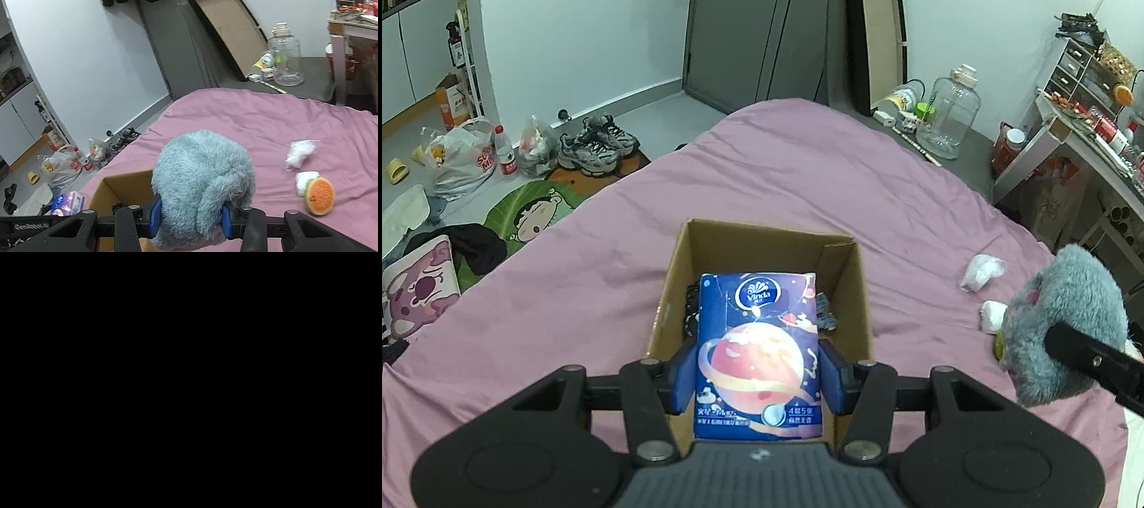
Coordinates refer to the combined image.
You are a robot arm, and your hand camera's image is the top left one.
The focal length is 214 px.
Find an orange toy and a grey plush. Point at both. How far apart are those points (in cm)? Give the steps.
Orange toy: at (320, 195), depth ≈ 27.4 cm
Grey plush: at (202, 181), depth ≈ 11.2 cm
Difference across the image ≈ 19.9 cm
Depth difference = 27.4 − 11.2 = 16.2 cm
Straight-line distance = √(difference across the image² + depth difference²) = √(19.9² + 16.2²) = 25.7 cm
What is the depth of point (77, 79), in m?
1.253
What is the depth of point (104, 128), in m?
1.503
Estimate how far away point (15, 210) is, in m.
1.275
